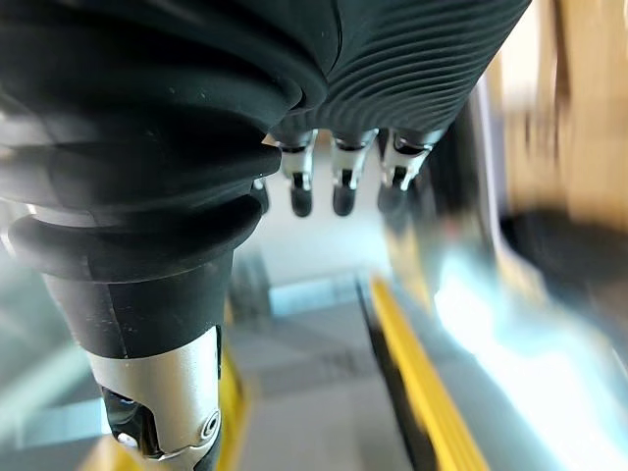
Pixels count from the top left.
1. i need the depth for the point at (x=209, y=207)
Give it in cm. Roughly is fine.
about 6 centimetres
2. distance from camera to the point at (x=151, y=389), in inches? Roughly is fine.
about 3 inches
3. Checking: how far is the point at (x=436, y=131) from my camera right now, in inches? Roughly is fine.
about 5 inches
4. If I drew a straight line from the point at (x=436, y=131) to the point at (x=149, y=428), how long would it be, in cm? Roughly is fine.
about 15 centimetres
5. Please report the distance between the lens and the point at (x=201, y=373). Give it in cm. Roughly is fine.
about 9 centimetres
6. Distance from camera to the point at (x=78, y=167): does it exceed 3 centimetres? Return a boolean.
true
